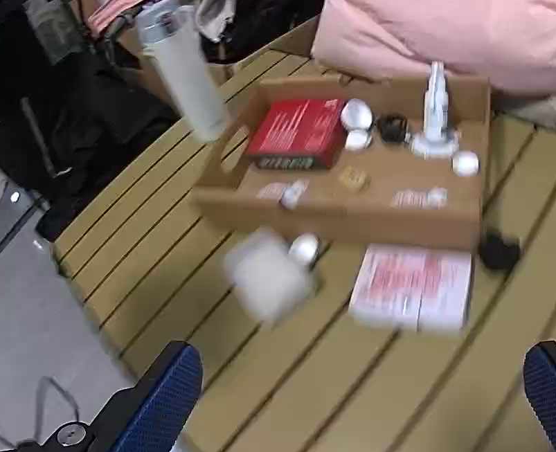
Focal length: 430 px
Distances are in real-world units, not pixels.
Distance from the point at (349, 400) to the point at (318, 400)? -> ~3 cm
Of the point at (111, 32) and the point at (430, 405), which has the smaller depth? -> the point at (430, 405)
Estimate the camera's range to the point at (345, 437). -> ~32 cm
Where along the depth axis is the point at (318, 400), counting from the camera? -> ~34 cm
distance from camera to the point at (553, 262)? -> ~34 cm
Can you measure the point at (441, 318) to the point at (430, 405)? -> ~7 cm
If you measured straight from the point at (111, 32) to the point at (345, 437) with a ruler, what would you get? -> ~132 cm
